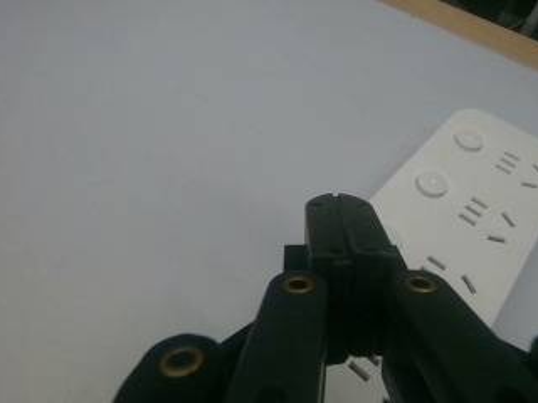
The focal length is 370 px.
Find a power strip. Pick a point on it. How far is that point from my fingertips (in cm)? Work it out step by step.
Where the fingertips would meet: at (324, 229), depth ≈ 11.2 cm
Power strip: at (485, 197), depth ≈ 17.4 cm
Forward = object depth - fingertip depth = 17.4 - 11.2 = 6.2 cm
Right of the fingertips ≈ 8.2 cm
Down from the fingertips ≈ -1.1 cm
Total distance = √(forward² + right² + down²) = √(6.2² + 8.2² + (-1.1)²) = 10.3 cm
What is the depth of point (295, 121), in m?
0.240
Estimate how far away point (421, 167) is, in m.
0.183
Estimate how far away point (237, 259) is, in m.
0.177
